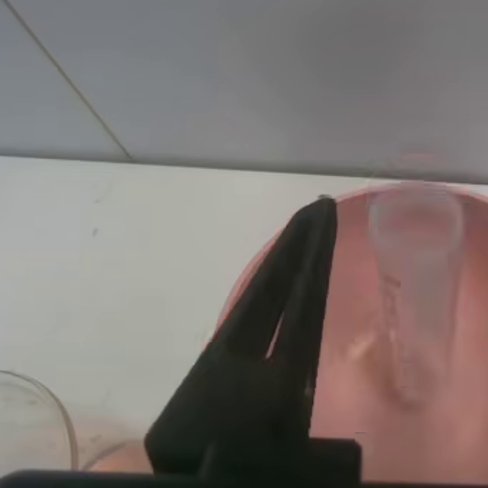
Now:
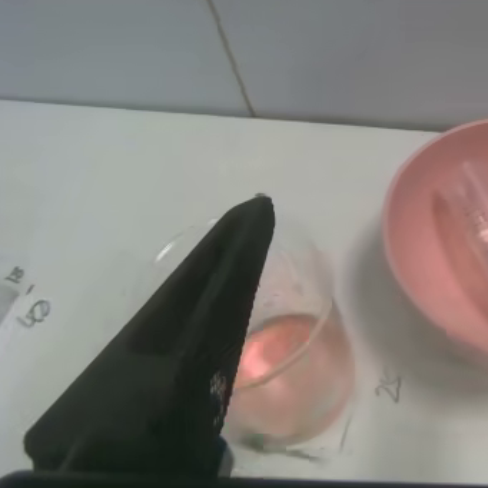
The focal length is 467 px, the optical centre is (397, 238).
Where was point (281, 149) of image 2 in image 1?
[157, 202]
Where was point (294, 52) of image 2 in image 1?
[153, 88]
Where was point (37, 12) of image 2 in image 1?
out of view
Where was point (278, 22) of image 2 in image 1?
[122, 54]
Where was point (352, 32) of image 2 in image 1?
[215, 65]
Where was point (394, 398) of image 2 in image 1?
out of view
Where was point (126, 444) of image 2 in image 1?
on the gripper
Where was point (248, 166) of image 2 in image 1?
[115, 225]
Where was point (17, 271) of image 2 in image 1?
out of view
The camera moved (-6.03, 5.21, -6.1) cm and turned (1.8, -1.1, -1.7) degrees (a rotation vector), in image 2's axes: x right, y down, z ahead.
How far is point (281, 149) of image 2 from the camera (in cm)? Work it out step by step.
Same point in image 1: (157, 202)
Lens distortion: small
Corrected for the turn = (157, 202) rotated by (-1.8, 1.1, 1.7) degrees = (170, 210)
Parallax in x = 170 - 281 = -111 px
Pixels from centre = 170 - 397 = -227 px
Depth = (focal length * move right - pixels from centre * move ahead) / parallax = (467 * (-6.03) - (-227) * (-6.1)) / (-111) = (-2816.01 - 1384.7) / (-111) = -4200.71 / (-111) = 37.8 cm
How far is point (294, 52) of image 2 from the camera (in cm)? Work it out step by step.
Same point in image 1: (153, 88)
Lens distortion: small
Corrected for the turn = (153, 88) rotated by (-1.8, 1.1, 1.7) degrees = (171, 99)
Parallax in x = 171 - 294 = -123 px
Pixels from centre = 171 - 397 = -226 px
Depth = (focal length * move right - pixels from centre * move ahead) / parallax = (467 * (-6.03) - (-226) * (-6.1)) / (-123) = (-2816.01 - 1378.6) / (-123) = -4194.61 / (-123) = 34.1 cm
